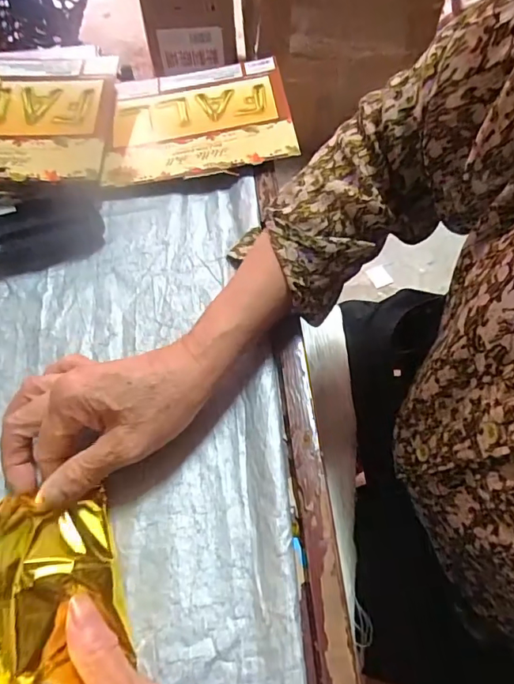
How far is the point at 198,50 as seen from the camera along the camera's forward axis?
4.659ft

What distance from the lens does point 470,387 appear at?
28.0cm

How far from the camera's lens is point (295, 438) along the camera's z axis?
338 mm

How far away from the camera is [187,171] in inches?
18.04

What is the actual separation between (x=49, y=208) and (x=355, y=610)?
1.510 feet

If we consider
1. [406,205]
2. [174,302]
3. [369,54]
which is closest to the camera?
[406,205]

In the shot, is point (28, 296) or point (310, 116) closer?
point (28, 296)

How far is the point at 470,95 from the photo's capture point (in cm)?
26.6

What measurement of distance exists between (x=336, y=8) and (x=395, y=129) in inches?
41.59

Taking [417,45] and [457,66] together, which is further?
[417,45]

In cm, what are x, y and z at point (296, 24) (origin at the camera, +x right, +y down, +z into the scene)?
(9.9, -78.5, 115.3)

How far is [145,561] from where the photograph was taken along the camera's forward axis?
0.317 m

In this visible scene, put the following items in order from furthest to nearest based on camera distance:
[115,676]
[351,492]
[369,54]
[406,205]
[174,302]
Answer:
[369,54]
[351,492]
[174,302]
[406,205]
[115,676]

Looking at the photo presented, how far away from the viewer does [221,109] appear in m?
0.492

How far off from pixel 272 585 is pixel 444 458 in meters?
0.134

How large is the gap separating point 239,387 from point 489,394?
0.177 meters

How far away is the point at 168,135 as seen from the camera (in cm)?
48.3

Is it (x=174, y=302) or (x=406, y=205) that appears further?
(x=174, y=302)

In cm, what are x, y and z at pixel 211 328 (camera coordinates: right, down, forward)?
(-3.0, -0.9, 31.9)

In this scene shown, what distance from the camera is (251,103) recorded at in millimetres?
491

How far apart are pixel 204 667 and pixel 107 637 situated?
59mm

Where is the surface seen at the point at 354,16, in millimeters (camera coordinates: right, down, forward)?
(240, -802, 1139)

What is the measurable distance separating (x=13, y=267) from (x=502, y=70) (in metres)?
0.398
